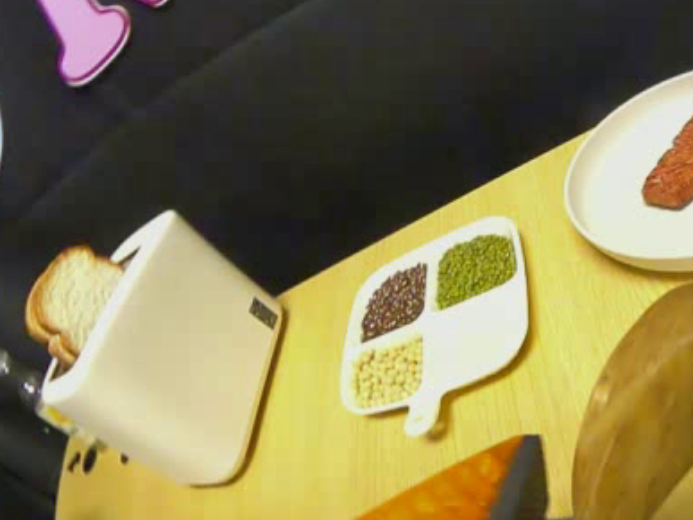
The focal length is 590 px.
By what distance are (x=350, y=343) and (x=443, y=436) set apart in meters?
0.135

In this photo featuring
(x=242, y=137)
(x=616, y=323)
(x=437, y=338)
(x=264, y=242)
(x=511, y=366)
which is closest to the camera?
(x=616, y=323)

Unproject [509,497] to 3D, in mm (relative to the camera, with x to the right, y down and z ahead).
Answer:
(30, 60, 115)

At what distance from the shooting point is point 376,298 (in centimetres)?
47.1

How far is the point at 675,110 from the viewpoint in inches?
13.92

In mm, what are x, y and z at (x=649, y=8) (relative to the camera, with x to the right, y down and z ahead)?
(290, -297, 474)

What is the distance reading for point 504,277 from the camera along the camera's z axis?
376 millimetres

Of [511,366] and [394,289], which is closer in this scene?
[511,366]

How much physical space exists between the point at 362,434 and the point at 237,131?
1.257ft

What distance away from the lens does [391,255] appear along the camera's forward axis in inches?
20.52

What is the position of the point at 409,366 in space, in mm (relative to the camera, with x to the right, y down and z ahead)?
(38, 80, 383)

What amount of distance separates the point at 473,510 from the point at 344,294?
422 millimetres

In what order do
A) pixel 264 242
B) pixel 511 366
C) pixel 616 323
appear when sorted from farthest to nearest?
pixel 264 242 → pixel 511 366 → pixel 616 323

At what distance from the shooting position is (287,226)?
2.220 feet

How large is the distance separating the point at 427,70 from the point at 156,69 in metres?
0.304

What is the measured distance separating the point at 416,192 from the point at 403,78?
14.6 cm

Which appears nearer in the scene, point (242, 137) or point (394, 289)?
point (394, 289)

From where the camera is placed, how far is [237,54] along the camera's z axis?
56.3 centimetres

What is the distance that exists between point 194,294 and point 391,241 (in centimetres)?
19.5

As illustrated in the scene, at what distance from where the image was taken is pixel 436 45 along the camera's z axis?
0.533m

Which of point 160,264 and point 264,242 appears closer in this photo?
point 160,264

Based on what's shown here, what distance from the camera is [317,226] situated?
0.674 m

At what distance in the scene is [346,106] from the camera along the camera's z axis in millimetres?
584
